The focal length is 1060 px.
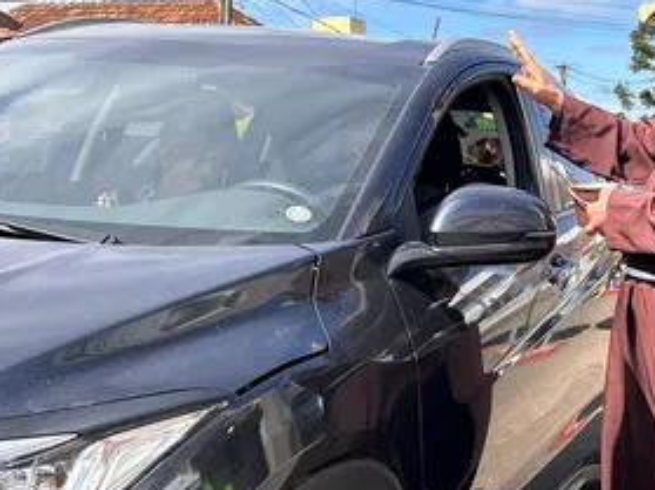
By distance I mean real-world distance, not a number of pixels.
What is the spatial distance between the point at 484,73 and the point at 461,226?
0.99m

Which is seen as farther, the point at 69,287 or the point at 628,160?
the point at 628,160

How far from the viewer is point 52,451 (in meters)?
1.57

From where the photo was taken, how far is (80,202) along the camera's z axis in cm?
256

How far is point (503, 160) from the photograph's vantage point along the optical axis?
11.4ft

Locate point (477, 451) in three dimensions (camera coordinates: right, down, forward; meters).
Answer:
(0.36, 0.49, 2.53)

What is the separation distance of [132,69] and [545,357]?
1.42 m

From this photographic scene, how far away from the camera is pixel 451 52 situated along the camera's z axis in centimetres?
311

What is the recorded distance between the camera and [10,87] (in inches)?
121

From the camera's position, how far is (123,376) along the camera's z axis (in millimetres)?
1712

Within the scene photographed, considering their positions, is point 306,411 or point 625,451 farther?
point 625,451

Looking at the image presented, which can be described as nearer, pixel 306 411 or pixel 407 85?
pixel 306 411

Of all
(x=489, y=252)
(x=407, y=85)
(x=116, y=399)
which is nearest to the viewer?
(x=116, y=399)

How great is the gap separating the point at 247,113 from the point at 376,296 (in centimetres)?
76

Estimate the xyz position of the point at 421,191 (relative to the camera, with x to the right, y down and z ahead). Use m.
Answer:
(0.24, -0.14, 2.70)

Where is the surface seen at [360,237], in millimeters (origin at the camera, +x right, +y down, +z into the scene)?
(75, -15, 2352)

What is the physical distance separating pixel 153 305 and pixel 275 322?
0.23 metres

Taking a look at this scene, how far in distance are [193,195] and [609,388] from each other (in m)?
1.18

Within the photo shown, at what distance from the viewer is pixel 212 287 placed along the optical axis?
1.98 m

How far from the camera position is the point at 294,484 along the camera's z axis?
183 centimetres

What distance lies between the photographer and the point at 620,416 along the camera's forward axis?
273 centimetres

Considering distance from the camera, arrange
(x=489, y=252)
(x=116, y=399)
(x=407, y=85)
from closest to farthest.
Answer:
(x=116, y=399)
(x=489, y=252)
(x=407, y=85)

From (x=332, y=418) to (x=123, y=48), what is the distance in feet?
5.39
